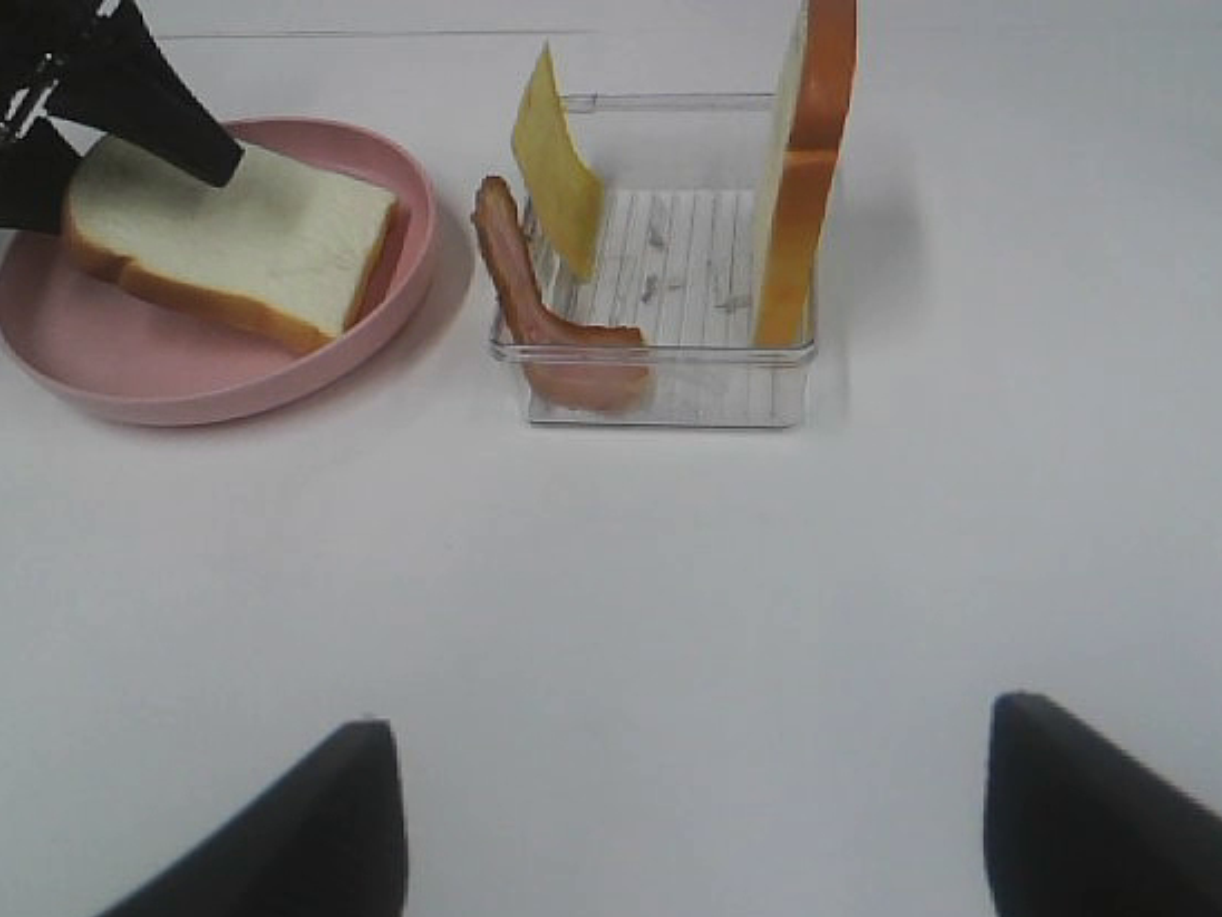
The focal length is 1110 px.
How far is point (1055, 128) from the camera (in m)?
0.602
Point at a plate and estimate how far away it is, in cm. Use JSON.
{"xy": [137, 362], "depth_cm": 51.3}
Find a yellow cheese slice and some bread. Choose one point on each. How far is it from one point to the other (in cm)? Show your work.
Yellow cheese slice: pixel (565, 188), depth ≈ 53.2 cm
Bread: pixel (270, 255), depth ≈ 51.5 cm
Gap across the image ≈ 13.8 cm
Depth gap = 53.2 - 51.5 = 1.7 cm
Distance = √(gap across the image² + depth gap²) = √(13.8² + 1.7²) = 13.9 cm
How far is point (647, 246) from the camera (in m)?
0.558
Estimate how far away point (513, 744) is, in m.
0.385
